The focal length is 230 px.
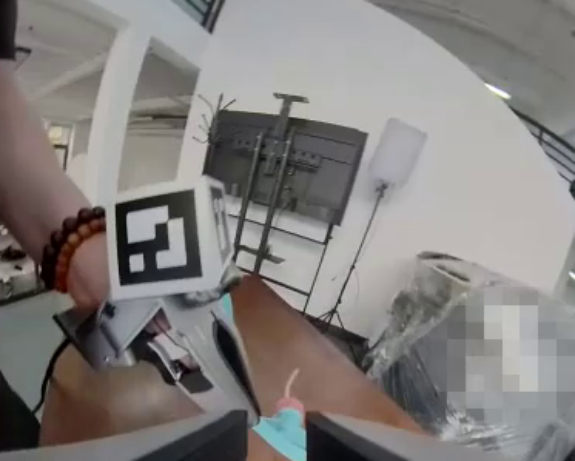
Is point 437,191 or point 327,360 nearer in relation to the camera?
point 327,360

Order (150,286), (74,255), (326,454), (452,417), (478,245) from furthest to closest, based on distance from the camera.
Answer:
(478,245)
(452,417)
(74,255)
(150,286)
(326,454)

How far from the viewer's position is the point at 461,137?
157.1 centimetres

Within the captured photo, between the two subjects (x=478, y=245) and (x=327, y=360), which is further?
(x=478, y=245)

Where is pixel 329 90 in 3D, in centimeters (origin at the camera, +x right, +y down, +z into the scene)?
(31.8, -109.3, 176.7)

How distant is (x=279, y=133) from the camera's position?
160.1cm

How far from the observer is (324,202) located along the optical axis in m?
1.64

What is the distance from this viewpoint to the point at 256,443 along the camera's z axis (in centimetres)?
22.1

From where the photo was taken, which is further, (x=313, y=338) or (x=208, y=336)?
(x=313, y=338)

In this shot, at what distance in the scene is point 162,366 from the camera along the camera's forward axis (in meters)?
0.13

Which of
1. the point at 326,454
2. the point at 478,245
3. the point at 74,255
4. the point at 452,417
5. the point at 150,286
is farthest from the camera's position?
the point at 478,245

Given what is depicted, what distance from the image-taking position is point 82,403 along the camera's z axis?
0.18 m

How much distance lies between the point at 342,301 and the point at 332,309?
106mm

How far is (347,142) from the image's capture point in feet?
5.28

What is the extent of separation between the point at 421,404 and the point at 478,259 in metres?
1.63

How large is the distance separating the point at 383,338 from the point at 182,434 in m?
0.83

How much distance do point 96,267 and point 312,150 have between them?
5.396ft

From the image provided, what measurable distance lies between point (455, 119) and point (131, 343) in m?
2.22

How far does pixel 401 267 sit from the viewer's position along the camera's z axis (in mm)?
1662

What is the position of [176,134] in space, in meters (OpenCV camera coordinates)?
(-1.804, -1.670, 3.731)

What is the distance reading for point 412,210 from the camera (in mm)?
1637

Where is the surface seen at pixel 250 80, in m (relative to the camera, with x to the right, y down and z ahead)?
(-0.296, -1.295, 1.935)

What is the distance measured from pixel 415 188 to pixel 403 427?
5.388ft
